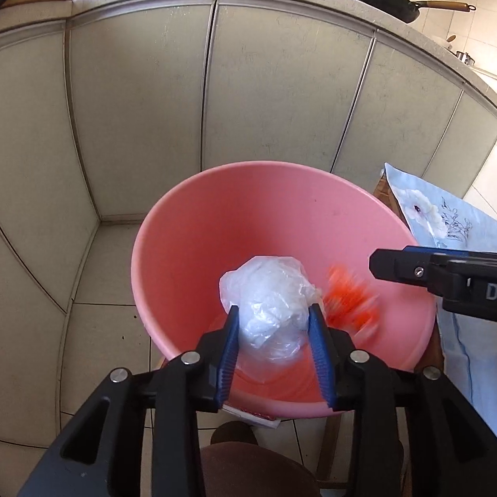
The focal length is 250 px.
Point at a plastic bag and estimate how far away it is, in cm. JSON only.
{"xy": [272, 293], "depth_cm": 11.1}
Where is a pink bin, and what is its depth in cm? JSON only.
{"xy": [228, 215], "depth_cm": 25.0}
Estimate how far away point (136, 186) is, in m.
0.641
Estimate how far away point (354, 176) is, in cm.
76.6
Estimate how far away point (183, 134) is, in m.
0.561
